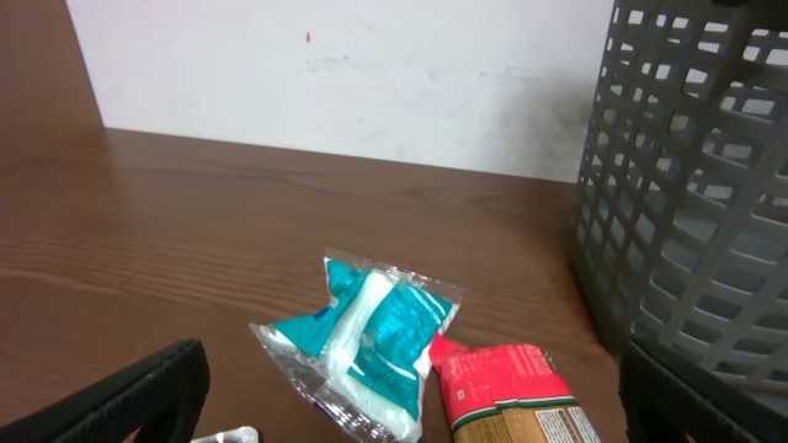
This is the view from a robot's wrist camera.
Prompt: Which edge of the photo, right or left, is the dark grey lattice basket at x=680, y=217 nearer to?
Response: right

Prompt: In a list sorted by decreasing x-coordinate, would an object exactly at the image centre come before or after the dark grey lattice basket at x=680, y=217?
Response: after

